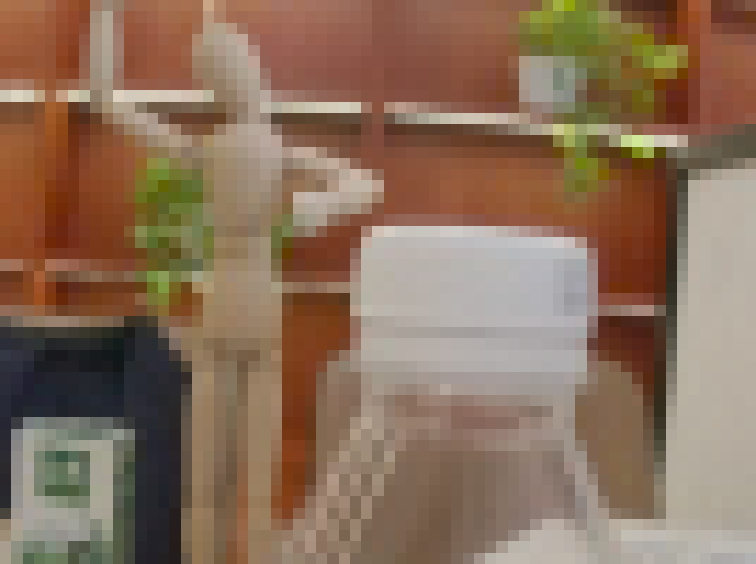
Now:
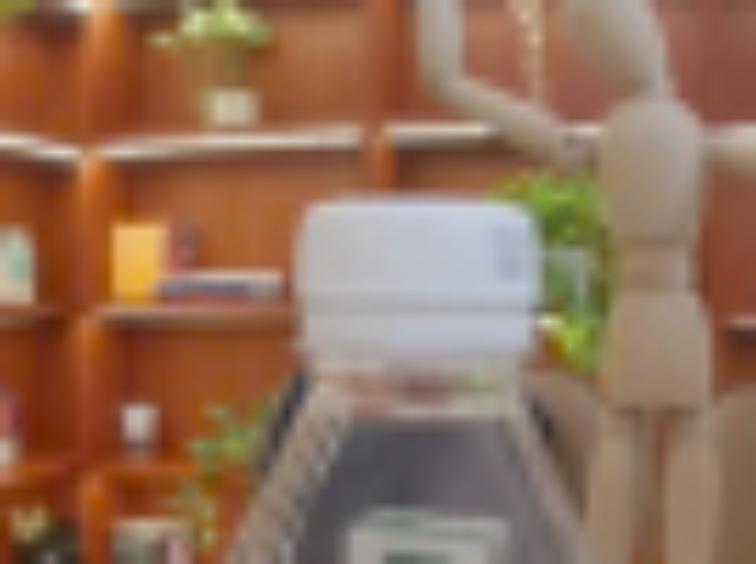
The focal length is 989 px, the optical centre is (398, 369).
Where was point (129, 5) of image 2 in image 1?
out of view
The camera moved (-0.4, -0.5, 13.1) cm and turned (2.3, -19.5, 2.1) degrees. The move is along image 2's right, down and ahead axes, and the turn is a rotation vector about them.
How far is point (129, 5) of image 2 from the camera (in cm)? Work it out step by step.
Same point in image 1: out of view, so can't triangulate
Depth: about 244.5 cm
